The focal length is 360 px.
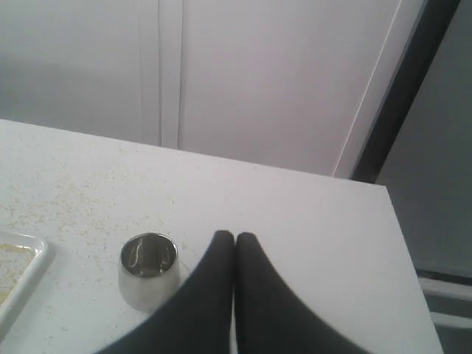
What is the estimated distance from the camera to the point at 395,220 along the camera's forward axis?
27.06 inches

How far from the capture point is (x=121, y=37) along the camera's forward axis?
3.186 feet

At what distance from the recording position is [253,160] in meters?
1.14

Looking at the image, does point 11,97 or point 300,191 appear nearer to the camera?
point 300,191

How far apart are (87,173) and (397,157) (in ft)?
2.55

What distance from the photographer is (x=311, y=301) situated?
52.4cm

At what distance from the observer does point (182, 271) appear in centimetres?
53.3

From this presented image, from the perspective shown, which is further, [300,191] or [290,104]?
[290,104]

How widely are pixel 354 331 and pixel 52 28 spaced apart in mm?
1016

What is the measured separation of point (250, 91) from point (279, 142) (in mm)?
183

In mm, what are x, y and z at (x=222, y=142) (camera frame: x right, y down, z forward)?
(-39, -58, 1116)

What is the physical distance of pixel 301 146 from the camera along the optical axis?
1.08 metres

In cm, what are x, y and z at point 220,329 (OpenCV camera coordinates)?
(-0.2, 2.9, 6.3)

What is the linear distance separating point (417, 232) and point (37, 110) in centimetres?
124.6

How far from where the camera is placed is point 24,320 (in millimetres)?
447

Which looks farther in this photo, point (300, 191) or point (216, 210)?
point (300, 191)

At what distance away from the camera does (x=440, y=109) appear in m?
0.89
